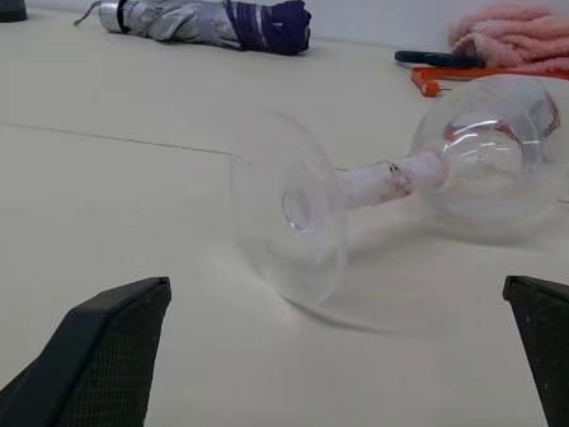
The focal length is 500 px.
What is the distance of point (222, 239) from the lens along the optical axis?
0.736 feet

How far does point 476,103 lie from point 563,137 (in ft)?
0.149

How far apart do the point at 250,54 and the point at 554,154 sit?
38.2 centimetres

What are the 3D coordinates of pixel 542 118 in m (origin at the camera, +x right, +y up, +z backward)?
(0.120, 0.044, -0.235)

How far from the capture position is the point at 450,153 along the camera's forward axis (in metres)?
0.234

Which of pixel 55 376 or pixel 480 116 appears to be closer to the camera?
pixel 55 376

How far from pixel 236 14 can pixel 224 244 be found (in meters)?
0.395

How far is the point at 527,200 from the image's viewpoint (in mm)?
253

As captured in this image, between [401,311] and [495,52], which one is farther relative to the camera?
[495,52]

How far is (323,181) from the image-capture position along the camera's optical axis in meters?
0.196

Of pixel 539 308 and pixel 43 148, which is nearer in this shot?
pixel 539 308

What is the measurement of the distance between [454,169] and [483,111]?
0.036 m

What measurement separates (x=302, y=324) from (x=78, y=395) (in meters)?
0.127

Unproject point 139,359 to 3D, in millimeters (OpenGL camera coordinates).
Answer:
(-24, -24, -81)

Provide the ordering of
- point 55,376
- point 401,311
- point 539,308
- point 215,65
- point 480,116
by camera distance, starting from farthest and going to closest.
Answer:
point 215,65 → point 480,116 → point 401,311 → point 539,308 → point 55,376

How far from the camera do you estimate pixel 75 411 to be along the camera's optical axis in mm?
60

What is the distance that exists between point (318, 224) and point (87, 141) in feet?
0.606

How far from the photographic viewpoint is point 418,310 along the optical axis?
191 mm

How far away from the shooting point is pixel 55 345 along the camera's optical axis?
0.068 metres

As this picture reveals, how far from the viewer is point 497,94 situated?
0.245m

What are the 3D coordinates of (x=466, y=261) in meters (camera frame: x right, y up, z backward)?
(0.084, -0.022, -0.230)

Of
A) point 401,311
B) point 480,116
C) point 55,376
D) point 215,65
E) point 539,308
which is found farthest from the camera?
point 215,65

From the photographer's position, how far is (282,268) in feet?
0.676
